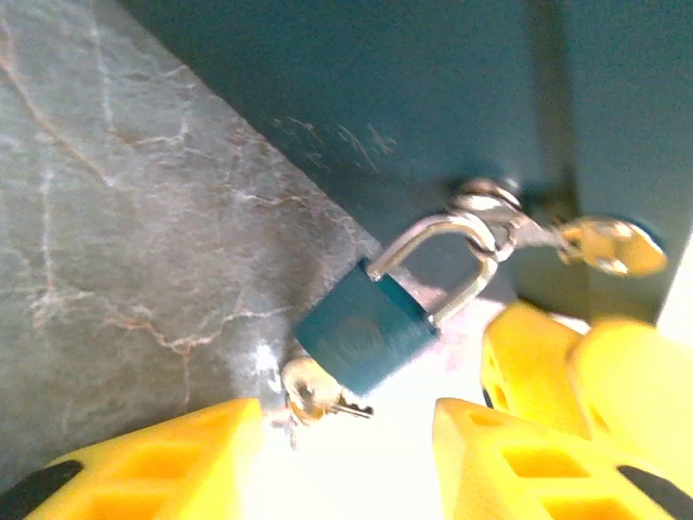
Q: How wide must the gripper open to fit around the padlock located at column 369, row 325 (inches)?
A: Around 0.8 in.
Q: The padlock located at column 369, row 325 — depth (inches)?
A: Around 3.5 in.
